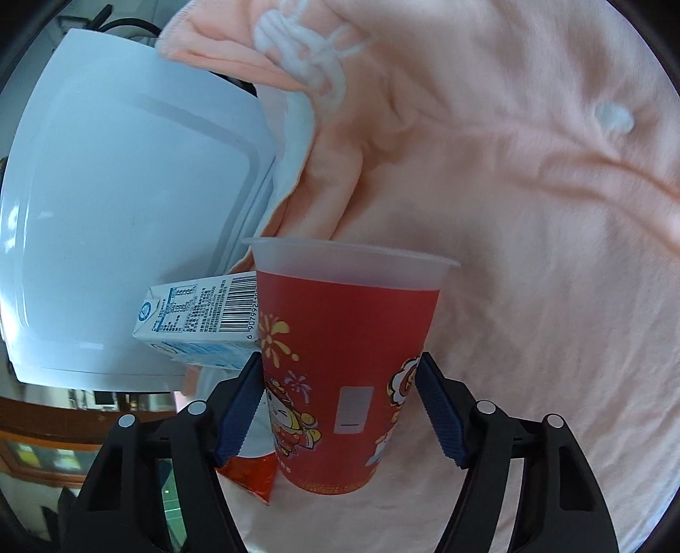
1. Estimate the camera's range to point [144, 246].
roughly 17.2 centimeters
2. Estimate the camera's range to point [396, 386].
roughly 8.5 centimeters
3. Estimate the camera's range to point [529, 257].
roughly 8.9 centimeters
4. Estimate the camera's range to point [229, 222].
roughly 21.9 centimeters
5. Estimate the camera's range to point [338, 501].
roughly 12.9 centimeters
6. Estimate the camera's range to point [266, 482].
roughly 17.2 centimeters
